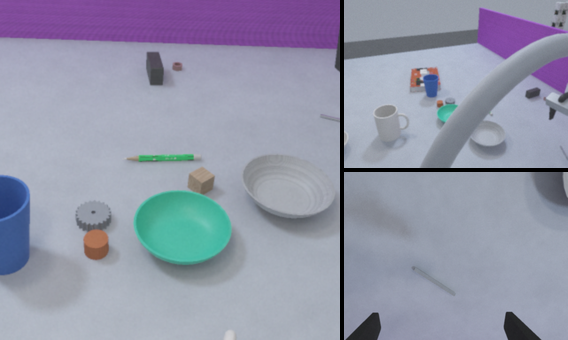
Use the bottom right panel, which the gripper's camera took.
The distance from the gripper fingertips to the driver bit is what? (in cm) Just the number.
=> 11.6
